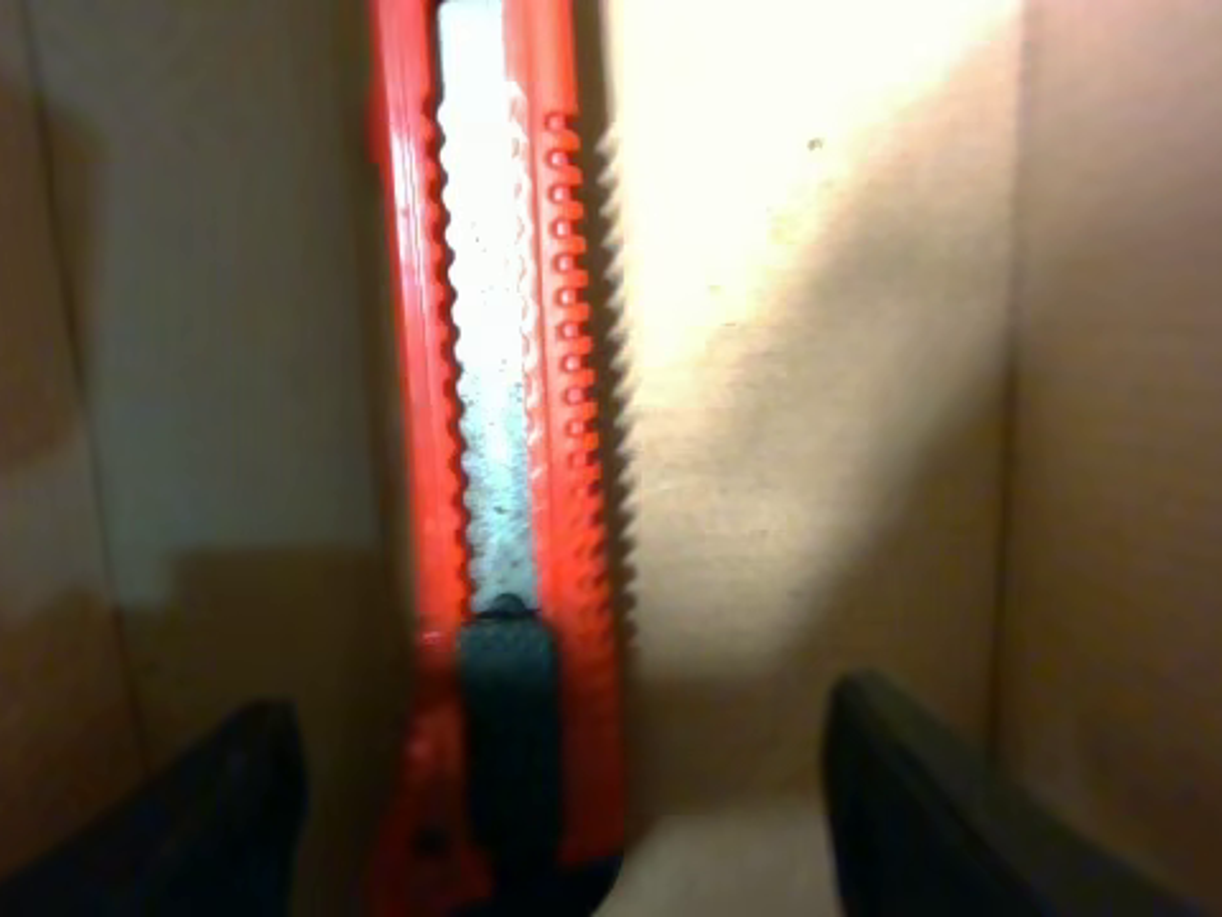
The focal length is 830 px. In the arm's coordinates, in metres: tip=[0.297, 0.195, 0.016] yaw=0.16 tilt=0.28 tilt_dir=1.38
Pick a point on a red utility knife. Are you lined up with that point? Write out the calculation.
Red utility knife: pixel (500, 841)
Going straight down, the gripper lands at: (524, 710)
Gap right in the image ≈ -0.004 m
Gap up in the image ≈ -0.019 m
Image right, in the arm's axes = (cos(yaw), sin(yaw)) = (cos(0.16), sin(0.16)) = (0.987, 0.159)
Image up, in the arm's axes = (-sin(yaw), cos(yaw)) = (-0.159, 0.987)
Move = gap right * image right + gap up * image up = -0.004 * (0.987, 0.159) + (-0.019) * (-0.159, 0.987) = (-0.001, -0.019) m
Goal = tip + move = (0.297, 0.195) + (-0.001, -0.019) = (0.296, 0.176) m
Length of the move = sqrt((-0.001)^2 + (-0.019)^2) = 0.019 m
Lined up (within 0.02 m)? 0.019 < 0.02, so yes
